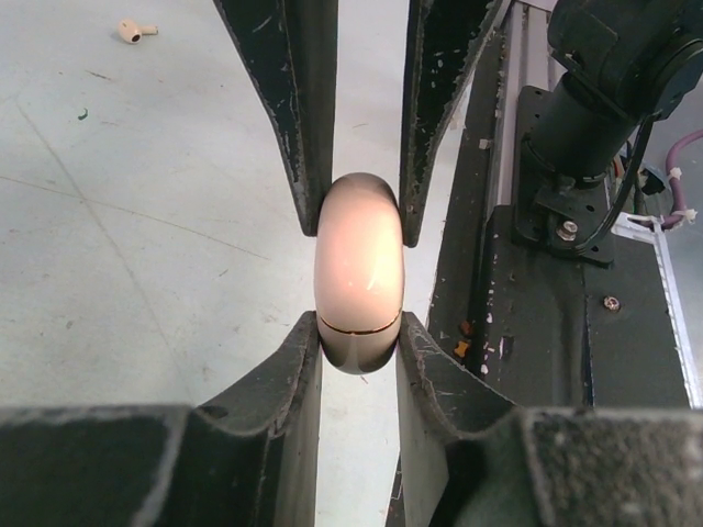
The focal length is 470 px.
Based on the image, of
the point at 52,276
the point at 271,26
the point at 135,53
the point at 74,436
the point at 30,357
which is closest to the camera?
the point at 74,436

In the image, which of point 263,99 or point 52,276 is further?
point 52,276

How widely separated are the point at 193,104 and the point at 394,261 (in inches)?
11.22

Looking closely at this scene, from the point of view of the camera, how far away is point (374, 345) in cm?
11.6

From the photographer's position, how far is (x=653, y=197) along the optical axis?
1.196 feet

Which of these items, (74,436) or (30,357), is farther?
(30,357)

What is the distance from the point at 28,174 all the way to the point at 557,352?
0.321 m

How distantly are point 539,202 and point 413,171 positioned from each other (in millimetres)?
232

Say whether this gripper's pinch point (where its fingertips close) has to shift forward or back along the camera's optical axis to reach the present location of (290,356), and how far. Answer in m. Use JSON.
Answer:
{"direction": "back", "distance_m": 0.044}

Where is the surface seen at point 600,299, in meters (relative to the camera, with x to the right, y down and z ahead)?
(0.155, 0.022, 0.286)

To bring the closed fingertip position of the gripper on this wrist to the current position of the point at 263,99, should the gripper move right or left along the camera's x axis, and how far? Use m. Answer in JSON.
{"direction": "left", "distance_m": 0.024}

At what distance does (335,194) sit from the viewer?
0.408 ft

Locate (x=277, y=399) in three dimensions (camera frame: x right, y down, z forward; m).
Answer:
(-0.013, 0.023, 0.082)

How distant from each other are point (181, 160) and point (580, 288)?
266mm

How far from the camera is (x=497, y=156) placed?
1.223ft

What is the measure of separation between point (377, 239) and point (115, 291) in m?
0.180

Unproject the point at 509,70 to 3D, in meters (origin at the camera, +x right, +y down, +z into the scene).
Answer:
(0.156, -0.190, 0.458)

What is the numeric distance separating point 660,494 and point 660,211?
1.299 feet

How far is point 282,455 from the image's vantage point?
6.9 centimetres

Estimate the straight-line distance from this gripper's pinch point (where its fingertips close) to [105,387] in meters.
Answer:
0.135

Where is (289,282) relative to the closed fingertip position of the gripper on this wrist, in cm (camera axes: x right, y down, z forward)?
(-3.8, -0.7, 11.4)

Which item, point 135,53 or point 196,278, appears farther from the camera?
point 135,53

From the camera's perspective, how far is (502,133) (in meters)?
0.385

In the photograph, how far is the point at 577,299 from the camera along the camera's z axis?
11.20 inches

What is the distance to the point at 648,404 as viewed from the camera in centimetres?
24.5

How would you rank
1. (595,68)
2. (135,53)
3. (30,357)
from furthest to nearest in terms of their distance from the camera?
(135,53), (595,68), (30,357)

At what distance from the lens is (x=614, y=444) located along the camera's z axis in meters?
0.032
